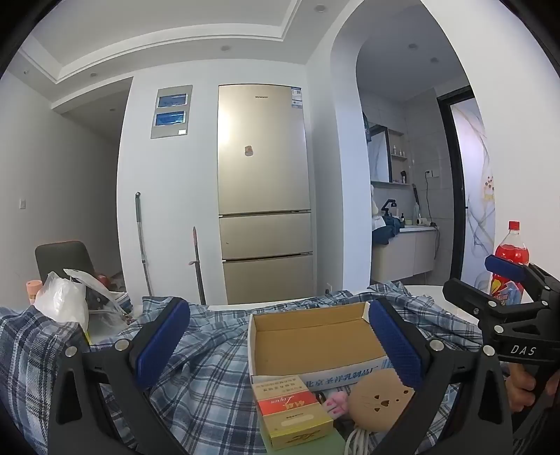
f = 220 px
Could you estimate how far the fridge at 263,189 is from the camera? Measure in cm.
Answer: 118.0cm
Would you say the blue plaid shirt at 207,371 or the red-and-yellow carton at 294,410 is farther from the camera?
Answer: the blue plaid shirt
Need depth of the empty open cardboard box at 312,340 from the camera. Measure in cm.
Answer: 35.6cm
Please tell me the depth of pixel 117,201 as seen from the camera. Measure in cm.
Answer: 141.1cm
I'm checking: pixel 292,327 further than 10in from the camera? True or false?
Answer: true
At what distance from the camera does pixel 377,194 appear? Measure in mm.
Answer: 1904mm
